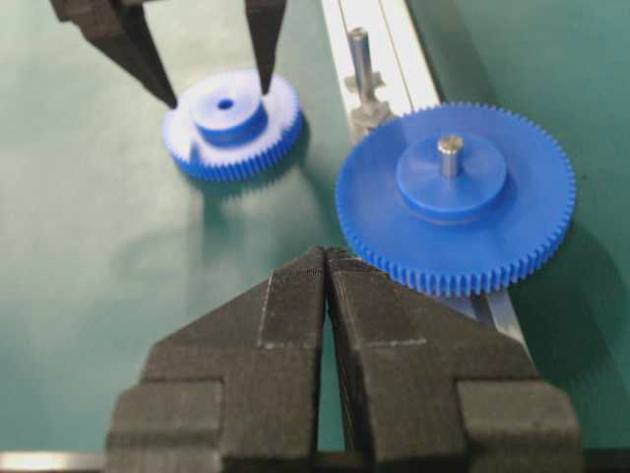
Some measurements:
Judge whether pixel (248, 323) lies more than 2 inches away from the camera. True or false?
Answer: True.
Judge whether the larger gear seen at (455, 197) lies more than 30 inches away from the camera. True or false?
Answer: False.
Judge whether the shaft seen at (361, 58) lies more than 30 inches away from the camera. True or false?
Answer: False.
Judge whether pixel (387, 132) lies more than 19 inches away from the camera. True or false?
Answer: False.
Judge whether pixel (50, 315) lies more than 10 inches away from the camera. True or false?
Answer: True.
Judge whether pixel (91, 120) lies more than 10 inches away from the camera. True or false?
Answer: True.
